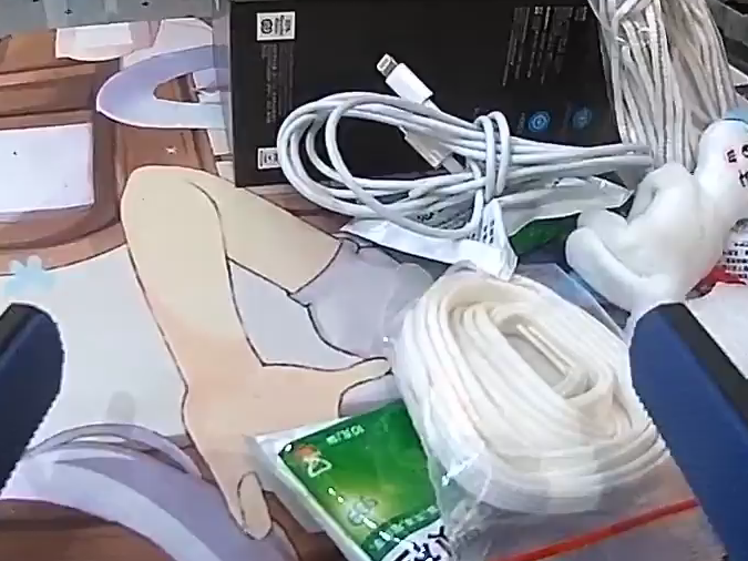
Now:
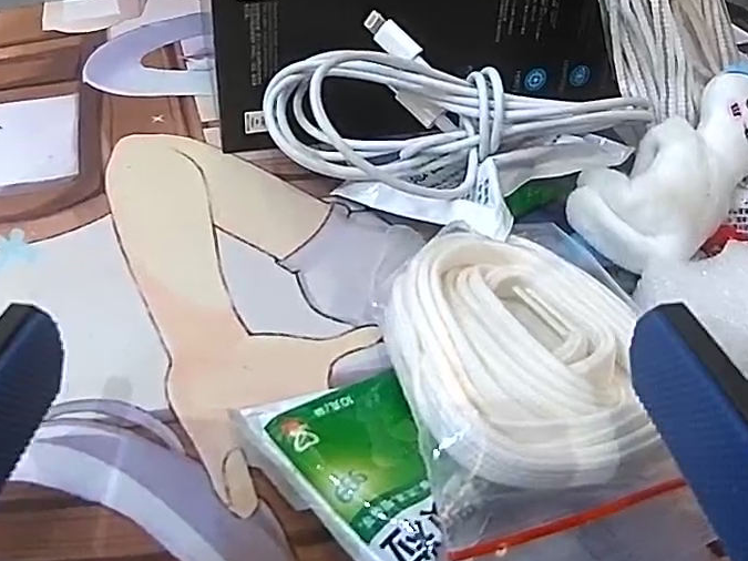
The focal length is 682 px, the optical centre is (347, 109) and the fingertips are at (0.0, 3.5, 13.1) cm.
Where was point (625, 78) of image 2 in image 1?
[625, 123]
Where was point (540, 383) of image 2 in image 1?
[541, 416]
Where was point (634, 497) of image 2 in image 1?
[627, 523]
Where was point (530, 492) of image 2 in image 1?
[532, 517]
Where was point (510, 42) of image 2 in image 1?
[516, 86]
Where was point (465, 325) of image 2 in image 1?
[472, 359]
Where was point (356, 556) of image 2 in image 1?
out of view
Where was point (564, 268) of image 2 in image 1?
[563, 307]
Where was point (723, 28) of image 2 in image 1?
[721, 73]
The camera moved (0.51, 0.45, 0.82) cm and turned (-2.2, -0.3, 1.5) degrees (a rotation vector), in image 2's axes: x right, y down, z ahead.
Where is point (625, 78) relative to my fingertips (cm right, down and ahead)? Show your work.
In image 1: (625, 123)
Lens distortion: too large to triangulate
Estimated depth ≈ 23.0 cm
Right of the camera ≈ 10.0 cm
Down from the camera ≈ -1.1 cm
Offset = (right, down, depth) − fingertips = (10.0, -1.1, 23.0) − (0.0, 3.5, 13.1) = (10.0, -4.6, 9.9) cm
Is that point where the fingertips would close? no
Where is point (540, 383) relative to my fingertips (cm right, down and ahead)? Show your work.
In image 1: (541, 416)
Lens distortion: too large to triangulate
Estimated depth ≈ 12.7 cm
Right of the camera ≈ 3.9 cm
Down from the camera ≈ 5.6 cm
Offset = (right, down, depth) − fingertips = (3.9, 5.6, 12.7) − (0.0, 3.5, 13.1) = (3.9, 2.1, -0.4) cm
Is that point where the fingertips would close? no
